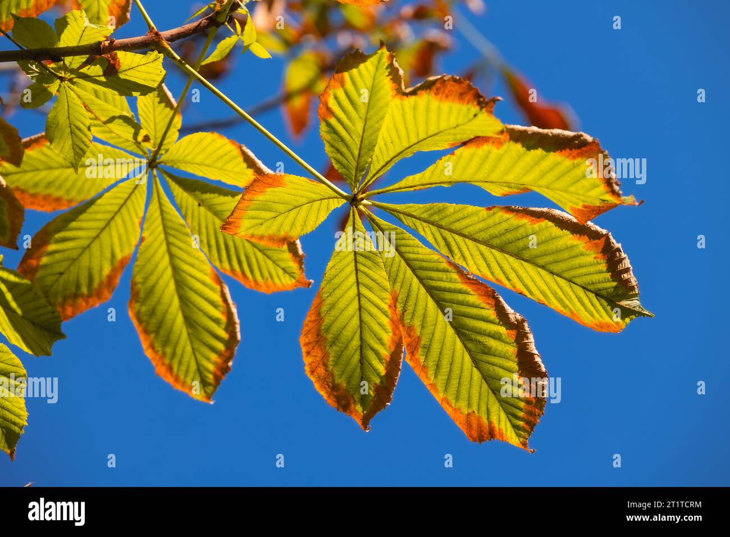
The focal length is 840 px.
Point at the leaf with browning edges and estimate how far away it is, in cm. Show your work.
Pixel: (528, 169)
Edge pixels: (375, 191), (638, 204)
Size in pixels = sqrt((638 - 375)**2 + (204 - 191)**2) = 263 px
True size ~ 12.5 cm
Distance from the camera = focal length * true size / size in pixels = 840 * 12.5 / 263 = 39.9 cm
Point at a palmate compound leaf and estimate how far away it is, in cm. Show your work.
Pixel: (432, 282)
Edge pixels: (321, 104), (546, 378)
Size in pixels = sqrt((546 - 321)**2 + (378 - 104)**2) = 355 px
True size ~ 17.3 cm
Distance from the camera = focal length * true size / size in pixels = 840 * 17.3 / 355 = 40.9 cm
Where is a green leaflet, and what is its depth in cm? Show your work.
Pixel: (534, 258)
Edge pixels: (379, 203), (648, 313)
Size in pixels = sqrt((648 - 379)**2 + (313 - 203)**2) = 291 px
True size ~ 14.2 cm
Distance from the camera = focal length * true size / size in pixels = 840 * 14.2 / 291 = 41.0 cm
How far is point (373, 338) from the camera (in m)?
0.428
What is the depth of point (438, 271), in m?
0.422
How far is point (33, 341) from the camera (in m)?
0.428
